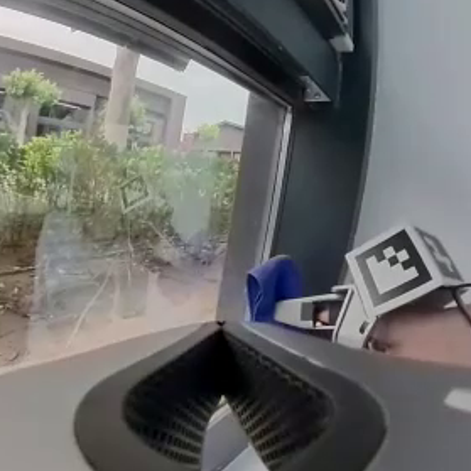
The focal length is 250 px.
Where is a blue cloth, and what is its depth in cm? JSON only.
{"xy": [270, 282], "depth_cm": 29.0}
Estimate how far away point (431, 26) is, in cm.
27.5
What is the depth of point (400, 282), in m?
0.17
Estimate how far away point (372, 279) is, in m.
0.19
